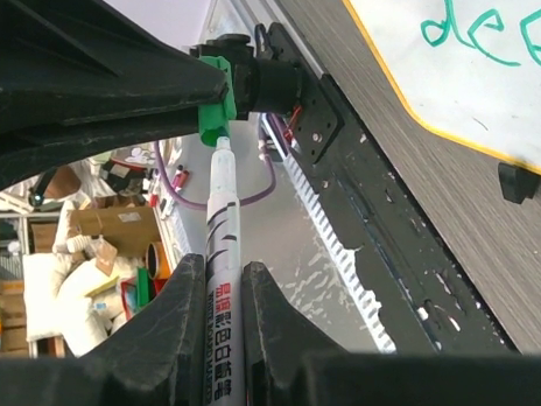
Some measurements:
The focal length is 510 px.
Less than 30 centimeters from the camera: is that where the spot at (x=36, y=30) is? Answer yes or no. yes
